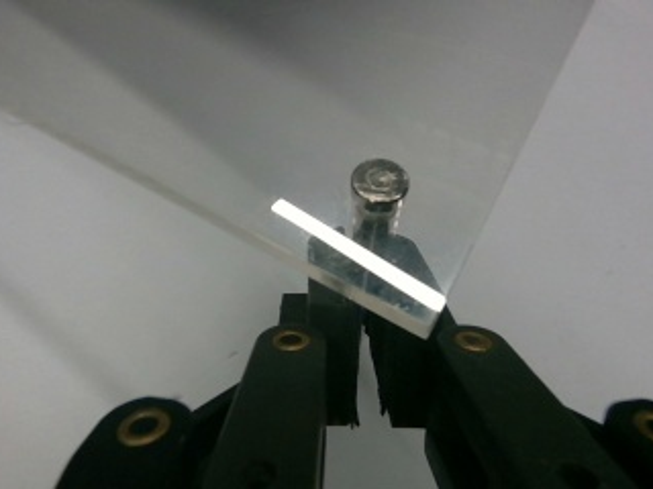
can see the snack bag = no
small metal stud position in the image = x=378, y=184
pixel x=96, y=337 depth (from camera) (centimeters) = 11.4
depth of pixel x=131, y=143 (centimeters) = 12.7
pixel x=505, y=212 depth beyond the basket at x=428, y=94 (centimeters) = no basket in this image
